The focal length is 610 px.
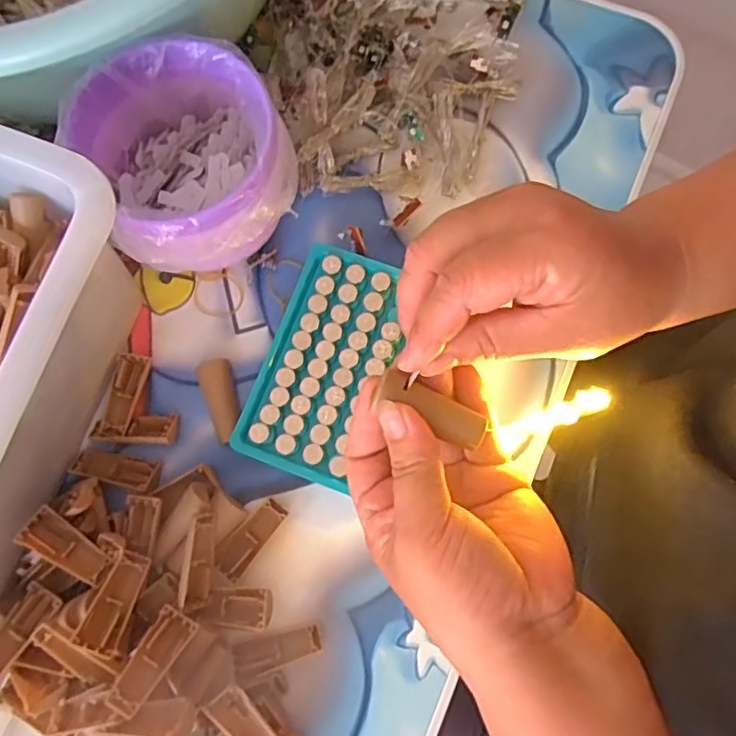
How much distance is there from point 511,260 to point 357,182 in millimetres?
193

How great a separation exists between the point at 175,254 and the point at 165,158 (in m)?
0.072

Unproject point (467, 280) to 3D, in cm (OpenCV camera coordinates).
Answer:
(3.6, -3.2, 22.3)

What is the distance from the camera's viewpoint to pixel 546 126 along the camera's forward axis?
1.291 feet

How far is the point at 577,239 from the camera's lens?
0.718 feet

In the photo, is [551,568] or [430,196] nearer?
[551,568]

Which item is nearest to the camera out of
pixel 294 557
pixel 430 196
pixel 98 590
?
pixel 98 590

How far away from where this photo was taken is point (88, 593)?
0.316m

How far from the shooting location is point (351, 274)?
0.358 m

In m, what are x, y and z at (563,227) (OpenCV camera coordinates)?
(0.070, -0.050, 0.219)

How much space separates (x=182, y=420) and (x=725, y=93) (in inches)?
28.49

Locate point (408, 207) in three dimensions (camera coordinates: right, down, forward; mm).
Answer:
(25, -98, 372)

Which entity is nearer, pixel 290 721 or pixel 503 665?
pixel 503 665

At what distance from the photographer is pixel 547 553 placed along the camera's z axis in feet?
0.826

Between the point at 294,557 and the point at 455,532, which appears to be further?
the point at 294,557

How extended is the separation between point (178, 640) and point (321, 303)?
7.71 inches

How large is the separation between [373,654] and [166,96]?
1.096 feet

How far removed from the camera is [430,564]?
0.764ft

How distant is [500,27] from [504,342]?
9.55 inches

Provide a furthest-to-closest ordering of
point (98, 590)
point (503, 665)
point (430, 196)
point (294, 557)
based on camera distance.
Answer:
point (430, 196) → point (294, 557) → point (98, 590) → point (503, 665)

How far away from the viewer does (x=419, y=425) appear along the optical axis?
0.251 m

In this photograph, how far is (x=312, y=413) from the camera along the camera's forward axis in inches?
13.66

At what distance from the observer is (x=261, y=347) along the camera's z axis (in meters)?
0.377
